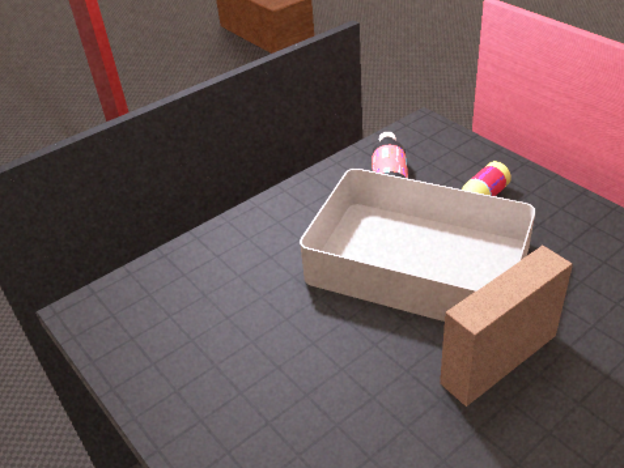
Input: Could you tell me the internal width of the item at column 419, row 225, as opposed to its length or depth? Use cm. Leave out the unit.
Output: 19.8
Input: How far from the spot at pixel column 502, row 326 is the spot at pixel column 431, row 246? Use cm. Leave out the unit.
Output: 28.8
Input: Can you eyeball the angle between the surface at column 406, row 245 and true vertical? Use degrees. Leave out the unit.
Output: 90
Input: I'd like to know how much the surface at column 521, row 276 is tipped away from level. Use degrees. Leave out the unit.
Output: 0
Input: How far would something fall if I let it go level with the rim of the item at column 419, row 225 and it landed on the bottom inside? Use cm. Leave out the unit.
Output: 7.2
